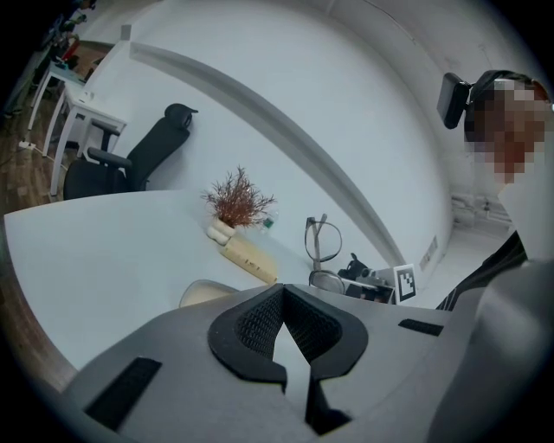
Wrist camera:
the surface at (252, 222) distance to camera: 19.0 inches.
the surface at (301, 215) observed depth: 40.3 inches.
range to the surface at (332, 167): 35.3 inches.
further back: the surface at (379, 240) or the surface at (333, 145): The surface at (379, 240).
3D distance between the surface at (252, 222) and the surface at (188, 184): 28.2 inches.
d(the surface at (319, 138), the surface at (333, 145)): 4.4 inches.
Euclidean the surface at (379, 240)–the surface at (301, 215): 38.1 inches.
